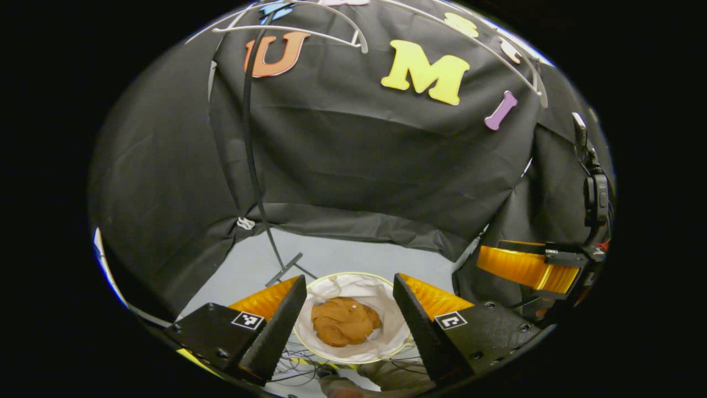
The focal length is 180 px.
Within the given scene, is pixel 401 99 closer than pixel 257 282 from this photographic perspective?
Yes

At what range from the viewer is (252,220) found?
104.9 centimetres

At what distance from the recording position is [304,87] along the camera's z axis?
499 mm

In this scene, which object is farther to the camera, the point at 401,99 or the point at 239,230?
the point at 239,230

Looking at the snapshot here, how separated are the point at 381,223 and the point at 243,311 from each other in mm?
1066

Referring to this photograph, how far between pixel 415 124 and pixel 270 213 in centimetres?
100.7

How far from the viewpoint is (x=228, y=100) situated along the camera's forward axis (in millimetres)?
484

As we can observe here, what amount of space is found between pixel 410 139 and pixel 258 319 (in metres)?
0.734

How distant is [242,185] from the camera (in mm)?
832

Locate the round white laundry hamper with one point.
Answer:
[381, 293]

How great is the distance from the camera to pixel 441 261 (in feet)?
3.860

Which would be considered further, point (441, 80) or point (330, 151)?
point (330, 151)

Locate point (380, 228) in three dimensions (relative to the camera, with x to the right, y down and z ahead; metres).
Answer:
(0.151, 0.188, 1.132)

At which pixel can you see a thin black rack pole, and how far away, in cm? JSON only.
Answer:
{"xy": [252, 166], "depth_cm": 38.3}

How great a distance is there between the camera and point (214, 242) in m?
0.864

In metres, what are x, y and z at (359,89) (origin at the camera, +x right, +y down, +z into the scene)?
(0.009, -0.454, 0.513)

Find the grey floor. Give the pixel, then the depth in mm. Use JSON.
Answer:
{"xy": [331, 257], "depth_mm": 1112}

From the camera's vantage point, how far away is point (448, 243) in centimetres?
108.9

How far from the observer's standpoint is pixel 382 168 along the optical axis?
76.8 centimetres

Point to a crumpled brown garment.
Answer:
[343, 321]

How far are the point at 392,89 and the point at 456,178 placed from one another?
0.553 meters
